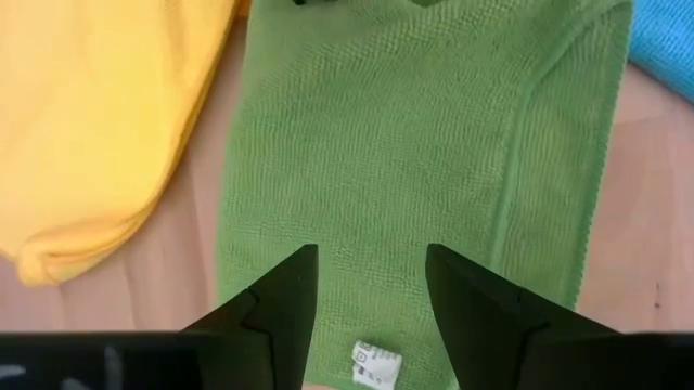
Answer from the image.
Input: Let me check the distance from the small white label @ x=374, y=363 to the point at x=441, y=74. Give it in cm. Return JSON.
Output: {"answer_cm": 13.7}
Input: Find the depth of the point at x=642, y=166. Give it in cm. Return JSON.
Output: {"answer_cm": 15.6}
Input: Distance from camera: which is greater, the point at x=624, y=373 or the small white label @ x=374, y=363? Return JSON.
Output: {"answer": "small white label @ x=374, y=363"}
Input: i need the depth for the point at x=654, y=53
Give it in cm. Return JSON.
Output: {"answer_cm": 14.7}
